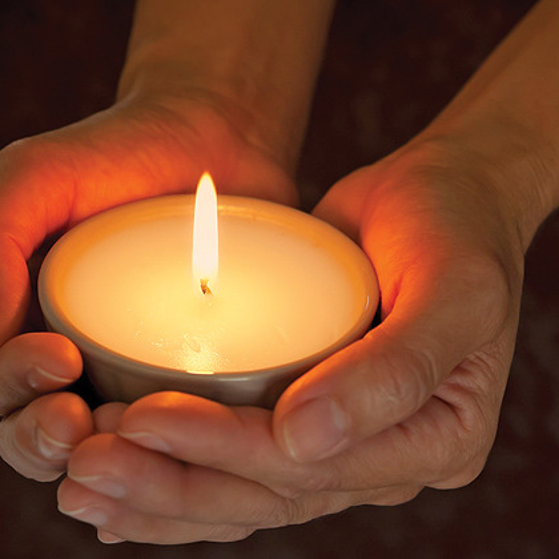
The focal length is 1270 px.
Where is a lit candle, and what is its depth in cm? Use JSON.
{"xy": [205, 294], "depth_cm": 38.7}
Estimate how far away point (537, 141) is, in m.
0.465
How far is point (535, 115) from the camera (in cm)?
47.1
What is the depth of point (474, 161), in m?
0.444
